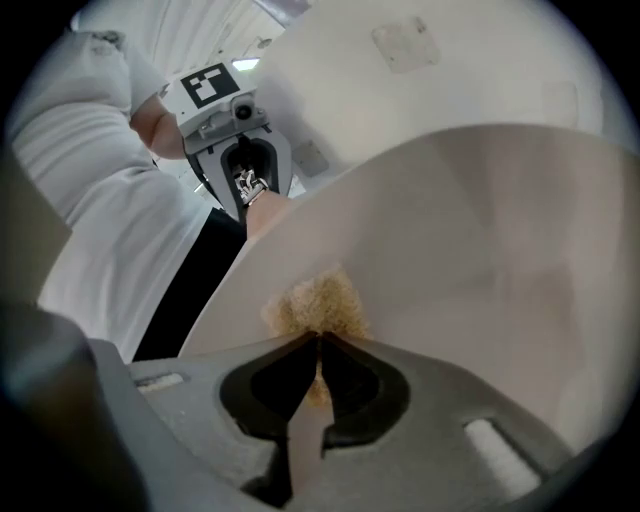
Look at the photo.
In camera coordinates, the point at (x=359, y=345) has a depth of 8.3cm.
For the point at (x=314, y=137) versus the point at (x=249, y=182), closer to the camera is the point at (x=249, y=182).
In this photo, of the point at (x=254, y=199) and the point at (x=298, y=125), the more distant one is the point at (x=298, y=125).
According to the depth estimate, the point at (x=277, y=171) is 15.2cm from the camera.
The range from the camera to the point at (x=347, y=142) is 18.7cm.
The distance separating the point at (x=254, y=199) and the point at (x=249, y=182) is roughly 3.1cm.
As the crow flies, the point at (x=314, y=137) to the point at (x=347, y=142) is 5.3cm.
